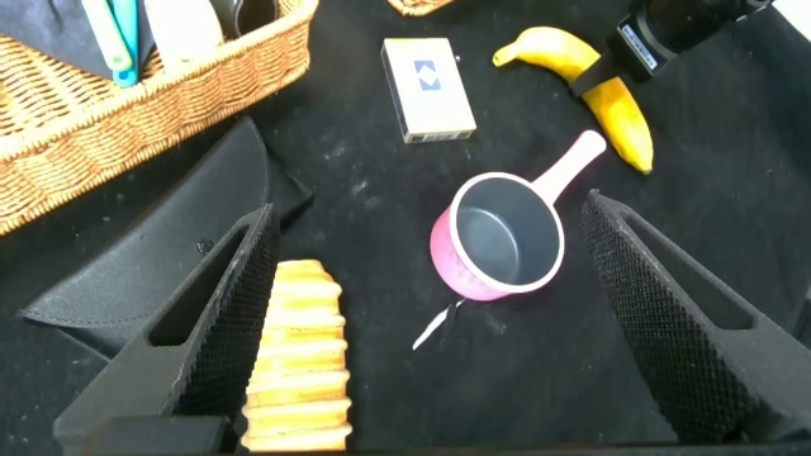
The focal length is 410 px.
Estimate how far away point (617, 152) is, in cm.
40.4
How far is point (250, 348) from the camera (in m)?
0.099
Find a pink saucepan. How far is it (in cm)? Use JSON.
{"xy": [497, 236], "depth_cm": 33.6}
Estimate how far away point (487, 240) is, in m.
0.333
